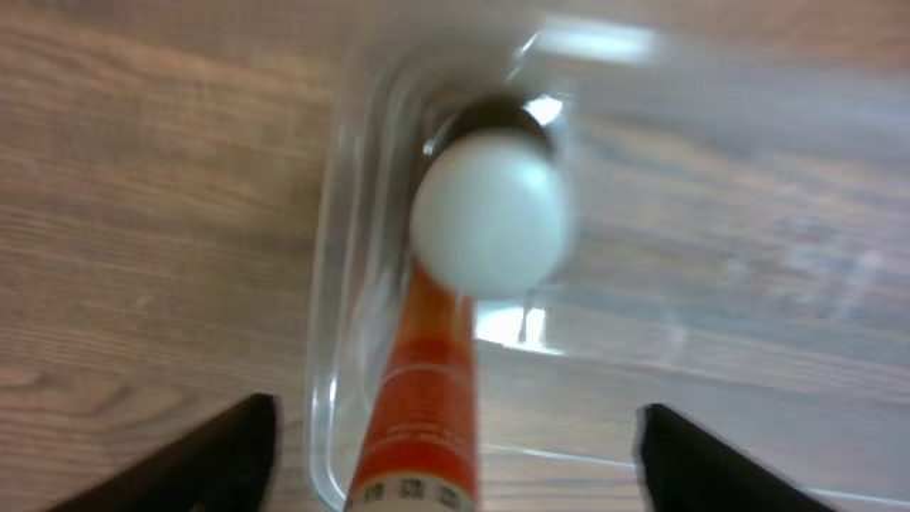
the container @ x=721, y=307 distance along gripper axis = 11.1 cm
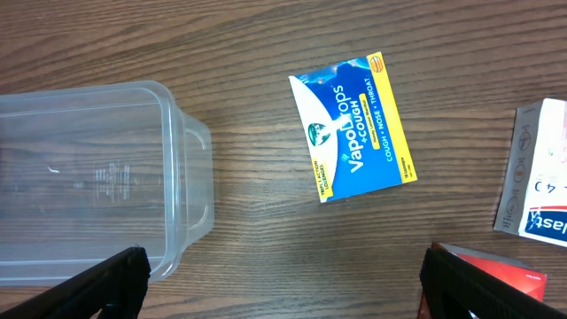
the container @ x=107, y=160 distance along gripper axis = 19.9 cm
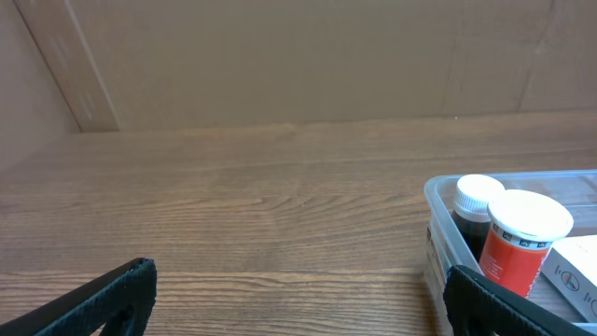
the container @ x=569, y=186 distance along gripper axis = 14.1 cm
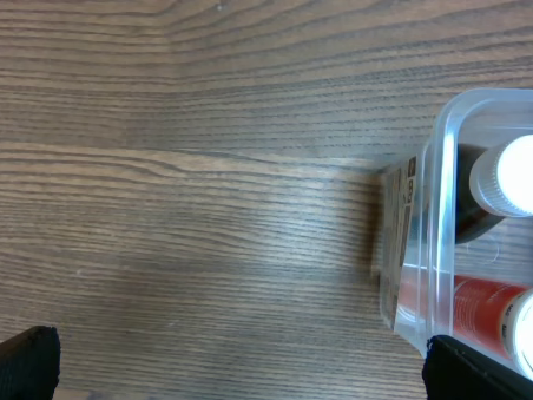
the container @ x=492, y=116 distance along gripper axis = 9.8 cm
